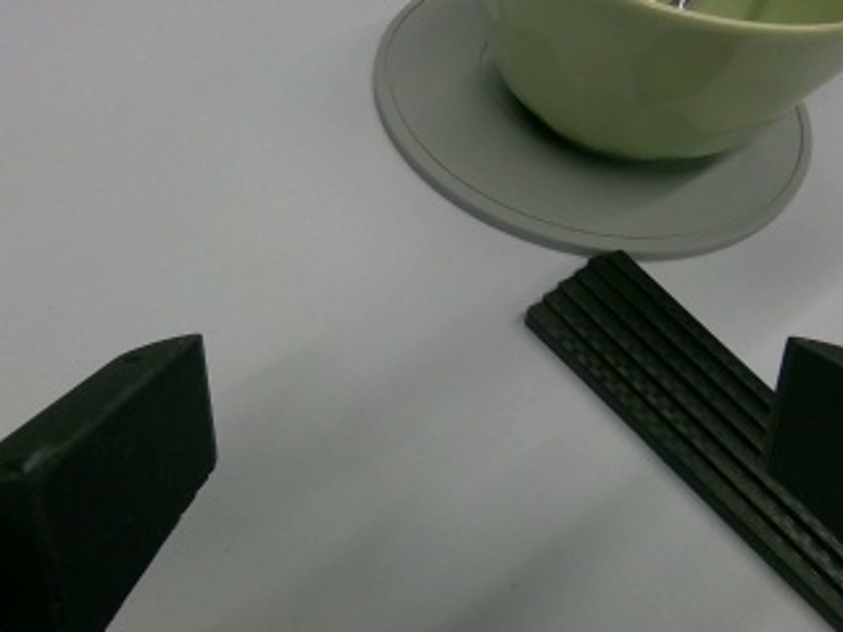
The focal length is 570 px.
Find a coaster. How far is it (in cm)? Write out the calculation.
Location: (472, 146)
Edge pixels: (373, 79), (782, 211)
Span in the image = √((782 − 373)² + (211 − 79)²) = 430 px
Actual span ≈ 14.3 cm
Distance from the camera = focal length × actual span ÷ span in the image = 570 × 14.3 ÷ 430 = 19.0 cm
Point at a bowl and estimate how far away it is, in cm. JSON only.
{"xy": [680, 72], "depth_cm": 13.6}
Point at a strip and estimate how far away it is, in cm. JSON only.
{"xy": [670, 383], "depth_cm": 14.7}
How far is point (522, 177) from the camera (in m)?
0.181
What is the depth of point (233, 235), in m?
0.167
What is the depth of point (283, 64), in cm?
20.9
